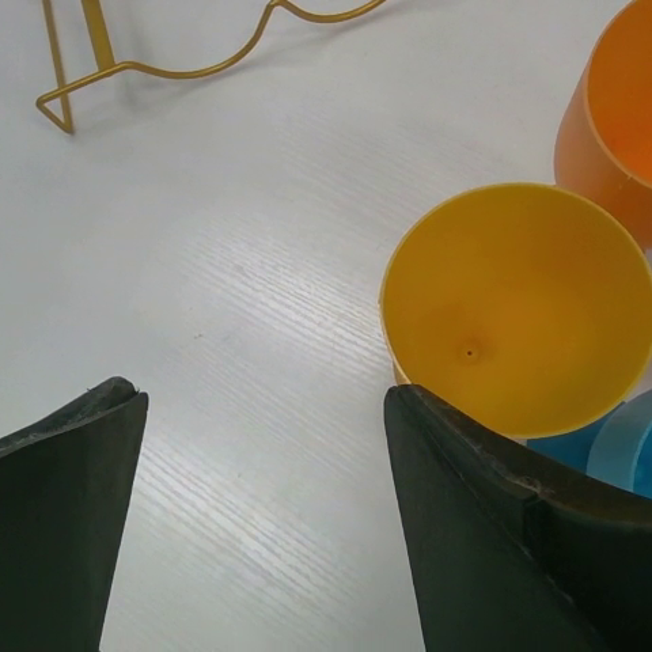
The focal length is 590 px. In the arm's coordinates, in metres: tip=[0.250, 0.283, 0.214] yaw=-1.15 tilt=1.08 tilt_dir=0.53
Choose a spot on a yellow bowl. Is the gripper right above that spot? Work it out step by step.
Yellow bowl: at (523, 313)
Where the gripper would land: (340, 421)
Offset right in the picture ≈ 0.084 m
Offset up in the picture ≈ 0.039 m
Picture right, in the arm's axes = (cos(yaw), sin(yaw)) = (cos(-1.15), sin(-1.15)) = (0.408, -0.913)
Picture up, in the arm's axes = (-sin(yaw), cos(yaw)) = (0.913, 0.408)
Move = offset right × picture right + offset up × picture up = 0.084 × (0.408, -0.913) + 0.039 × (0.913, 0.408) = (0.070, -0.061) m
New position = tip + move = (0.250, 0.283) + (0.070, -0.061) = (0.320, 0.222) m
Distance to move = √(0.070² + (-0.061)²) = 0.093 m
Lined up (within 0.02 m)? 0.093 ≥ 0.02, so no
